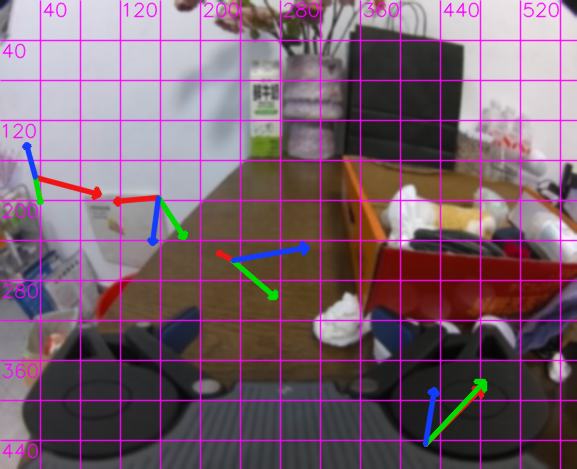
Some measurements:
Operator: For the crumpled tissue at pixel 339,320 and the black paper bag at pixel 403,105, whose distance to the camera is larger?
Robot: black paper bag
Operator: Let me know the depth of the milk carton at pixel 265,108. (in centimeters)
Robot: 55.3
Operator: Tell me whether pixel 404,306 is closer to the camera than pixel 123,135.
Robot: Yes.
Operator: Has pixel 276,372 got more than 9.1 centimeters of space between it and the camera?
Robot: Yes.
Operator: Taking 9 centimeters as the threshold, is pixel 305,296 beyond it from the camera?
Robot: Yes.
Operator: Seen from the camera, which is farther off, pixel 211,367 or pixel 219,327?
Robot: pixel 219,327
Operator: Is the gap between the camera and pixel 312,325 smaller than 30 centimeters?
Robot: Yes.
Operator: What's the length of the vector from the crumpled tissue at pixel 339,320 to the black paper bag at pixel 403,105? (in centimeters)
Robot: 51.8
